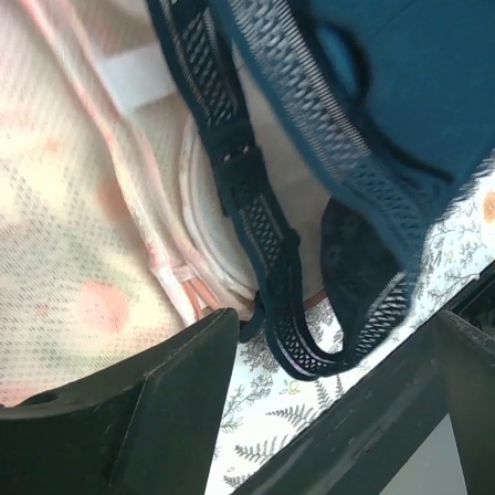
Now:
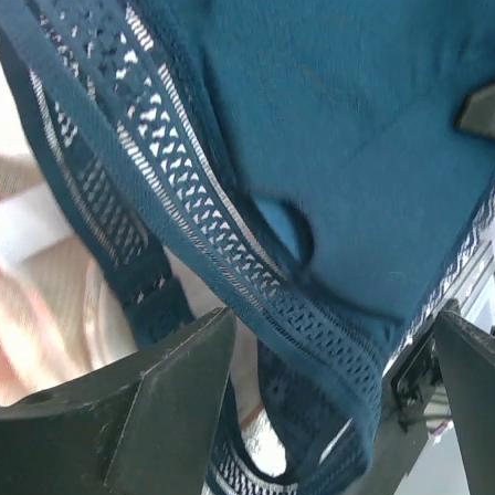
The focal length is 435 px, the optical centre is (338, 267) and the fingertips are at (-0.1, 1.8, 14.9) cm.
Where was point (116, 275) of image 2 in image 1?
[208, 133]
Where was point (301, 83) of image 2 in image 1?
out of view
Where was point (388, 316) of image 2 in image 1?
[439, 172]
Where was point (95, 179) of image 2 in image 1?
[196, 41]
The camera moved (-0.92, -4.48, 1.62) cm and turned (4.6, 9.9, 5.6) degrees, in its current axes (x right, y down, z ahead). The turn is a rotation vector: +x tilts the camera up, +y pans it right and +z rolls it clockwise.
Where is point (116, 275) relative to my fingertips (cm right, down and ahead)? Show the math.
In image 1: (208, 133)
Lens distortion: small
Corrected for the turn = (208, 133) rotated by (-4.6, -9.9, -5.6) degrees = (113, 180)
Disparity in y = 180 - 275 = -95 px
Pixels from centre = 180 - 267 = -87 px
Depth = (focal length × move down - pixels from centre × move ahead) / disparity = (435 × (-4.48) - (-87) × 1.62) / (-95) = (-1948.8 - (-140.94)) / (-95) = -1807.86 / (-95) = 19.0 cm
Right of the camera = (x - centre x) × depth / focal length = (116 - 338) × 19.0 / 435 = -9.7 cm
Down from the camera = (y - centre y) × depth / focal length = (275 - 267) × 19.0 / 435 = 0.3 cm
From the fingertips = (right, down, depth) - fingertips = (-9.7, 0.3, 19.0) - (-0.1, 1.8, 14.9) = (-9.6, -1.5, 4.1) cm
Between the fingers? no
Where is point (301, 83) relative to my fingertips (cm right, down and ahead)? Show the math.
In image 1: out of view, so can't triangulate
Depth by eye ≈ 13.1 cm
Right of the camera = (x - centre x) × depth / focal length = (301 - 338) × 13.1 / 435 = -1.1 cm
Down from the camera = (y - centre y) × depth / focal length = (83 - 267) × 13.1 / 435 = -5.5 cm
From the fingertips = (right, down, depth) - fingertips = (-1.1, -5.5, 13.1) - (-0.1, 1.8, 14.9) = (-1.0, -7.3, -1.8) cm
Between the fingers? no
